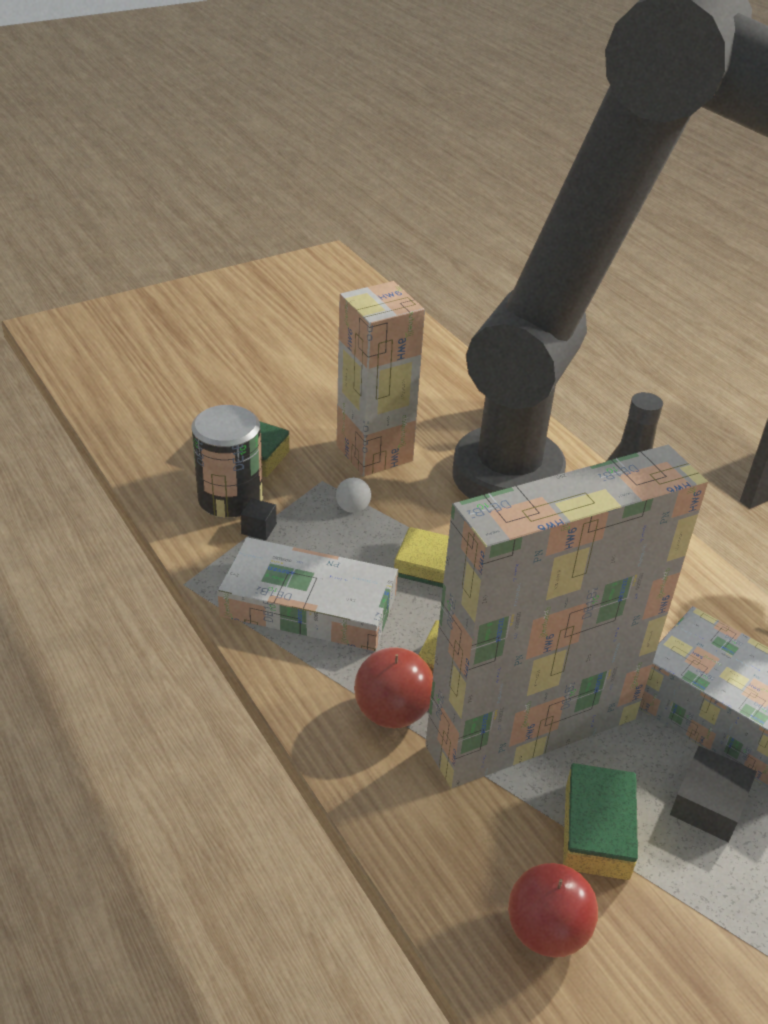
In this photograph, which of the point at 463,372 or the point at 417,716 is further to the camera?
the point at 463,372

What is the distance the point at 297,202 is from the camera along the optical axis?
3.549 metres

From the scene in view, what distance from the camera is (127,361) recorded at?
1.462 m

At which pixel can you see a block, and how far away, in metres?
(258, 519), 1.185 metres

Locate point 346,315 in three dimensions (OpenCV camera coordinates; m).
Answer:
(-0.042, -0.218, 1.204)

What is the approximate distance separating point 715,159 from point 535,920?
3703mm

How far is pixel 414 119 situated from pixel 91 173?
1256 millimetres

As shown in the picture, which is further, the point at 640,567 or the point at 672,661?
the point at 672,661

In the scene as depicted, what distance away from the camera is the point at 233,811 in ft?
5.895

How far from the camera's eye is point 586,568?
2.775 feet

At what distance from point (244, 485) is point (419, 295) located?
79.80 inches

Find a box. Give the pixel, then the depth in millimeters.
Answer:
(555, 608), 861 millimeters

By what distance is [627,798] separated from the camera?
92.6 centimetres

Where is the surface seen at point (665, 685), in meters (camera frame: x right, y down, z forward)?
(0.260, 0.160, 1.004)

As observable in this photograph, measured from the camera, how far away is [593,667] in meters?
0.942

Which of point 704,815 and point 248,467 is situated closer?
point 704,815

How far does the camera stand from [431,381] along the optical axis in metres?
1.458

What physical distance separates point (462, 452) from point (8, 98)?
3.547 m

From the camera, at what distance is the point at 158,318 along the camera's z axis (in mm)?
1549
